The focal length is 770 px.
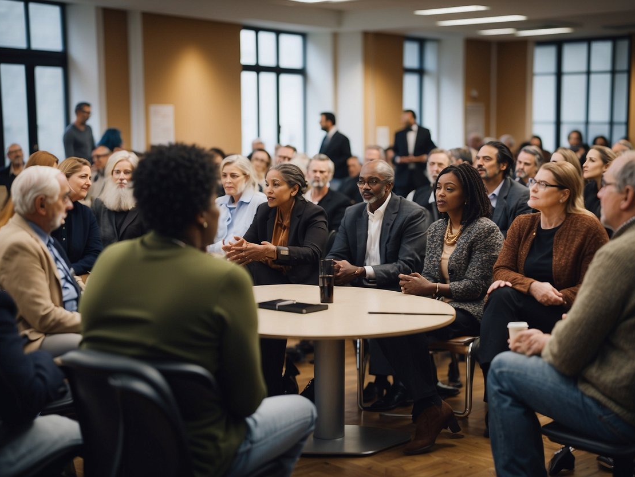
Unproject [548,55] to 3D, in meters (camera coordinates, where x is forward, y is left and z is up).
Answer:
(17.74, -5.34, 4.23)

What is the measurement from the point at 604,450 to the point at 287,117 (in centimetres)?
1251

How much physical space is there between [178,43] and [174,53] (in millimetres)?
175

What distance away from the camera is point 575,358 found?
255 cm

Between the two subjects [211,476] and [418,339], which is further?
[418,339]

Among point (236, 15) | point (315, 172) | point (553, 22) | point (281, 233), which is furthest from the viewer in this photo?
point (553, 22)

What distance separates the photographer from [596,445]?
257cm

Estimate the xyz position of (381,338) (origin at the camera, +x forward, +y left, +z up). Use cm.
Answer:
(397, -33, -52)

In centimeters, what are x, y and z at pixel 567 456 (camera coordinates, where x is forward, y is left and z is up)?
(346, -113, -98)

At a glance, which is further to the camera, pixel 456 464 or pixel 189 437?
pixel 456 464

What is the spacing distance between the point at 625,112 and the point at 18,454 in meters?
16.9

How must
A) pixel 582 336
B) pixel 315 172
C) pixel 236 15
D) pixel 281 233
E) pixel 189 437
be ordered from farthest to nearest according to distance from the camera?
pixel 236 15, pixel 315 172, pixel 281 233, pixel 582 336, pixel 189 437

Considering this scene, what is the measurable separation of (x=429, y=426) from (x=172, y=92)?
30.2 feet

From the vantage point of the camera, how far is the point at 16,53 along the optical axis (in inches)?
414

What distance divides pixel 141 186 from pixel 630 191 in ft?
5.32

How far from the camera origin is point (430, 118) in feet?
55.4

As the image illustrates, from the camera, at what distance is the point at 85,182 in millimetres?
4718

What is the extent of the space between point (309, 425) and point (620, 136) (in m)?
16.5

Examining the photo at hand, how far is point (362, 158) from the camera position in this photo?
1439cm

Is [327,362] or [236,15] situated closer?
[327,362]

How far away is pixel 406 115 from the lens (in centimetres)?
1215

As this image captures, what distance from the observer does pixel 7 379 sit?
227cm

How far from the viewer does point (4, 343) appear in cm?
225
